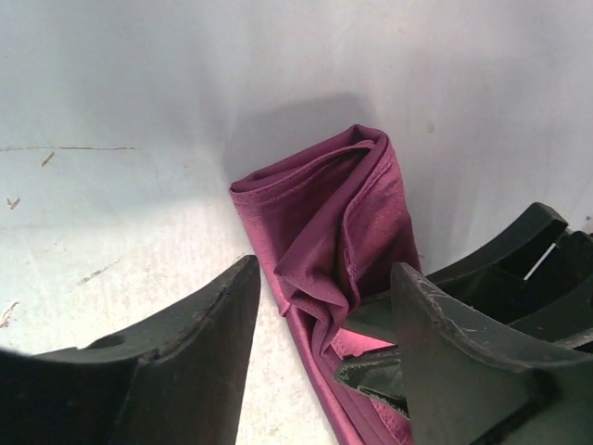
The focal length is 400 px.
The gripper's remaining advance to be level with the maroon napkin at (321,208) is 3.3cm.
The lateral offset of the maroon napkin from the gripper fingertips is 0.1cm left.
